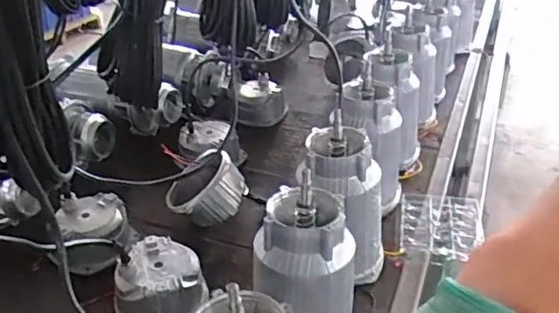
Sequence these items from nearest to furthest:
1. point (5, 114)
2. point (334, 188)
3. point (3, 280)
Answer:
point (5, 114) < point (334, 188) < point (3, 280)

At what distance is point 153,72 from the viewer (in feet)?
2.081

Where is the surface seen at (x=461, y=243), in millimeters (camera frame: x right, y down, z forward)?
(293, 141, 885)

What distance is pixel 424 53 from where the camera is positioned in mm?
1159

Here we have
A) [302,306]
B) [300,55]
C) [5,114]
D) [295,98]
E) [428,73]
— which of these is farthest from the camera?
[300,55]

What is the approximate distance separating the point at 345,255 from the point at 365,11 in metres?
1.848

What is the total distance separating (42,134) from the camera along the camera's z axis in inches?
19.12

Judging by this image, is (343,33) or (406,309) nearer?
(406,309)

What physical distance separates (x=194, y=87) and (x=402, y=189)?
575 mm

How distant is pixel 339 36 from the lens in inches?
69.06

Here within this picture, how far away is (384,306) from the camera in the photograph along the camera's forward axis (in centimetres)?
79.5

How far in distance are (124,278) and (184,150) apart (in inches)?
15.60

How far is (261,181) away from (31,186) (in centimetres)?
61.0

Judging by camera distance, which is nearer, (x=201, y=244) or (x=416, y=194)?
(x=201, y=244)

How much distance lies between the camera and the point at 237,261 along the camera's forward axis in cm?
89.2

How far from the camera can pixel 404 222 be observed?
0.931 m

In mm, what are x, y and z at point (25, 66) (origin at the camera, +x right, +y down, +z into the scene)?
(-208, -74, 450)

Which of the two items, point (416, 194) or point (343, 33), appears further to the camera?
point (343, 33)

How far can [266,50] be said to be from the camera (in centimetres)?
150.7

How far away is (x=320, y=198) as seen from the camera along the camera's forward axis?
2.201 ft

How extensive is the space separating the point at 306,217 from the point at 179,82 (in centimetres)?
77.7

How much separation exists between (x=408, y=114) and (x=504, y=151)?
189.2 centimetres

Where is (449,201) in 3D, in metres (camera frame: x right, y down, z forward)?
(0.304, 0.080, 0.978)
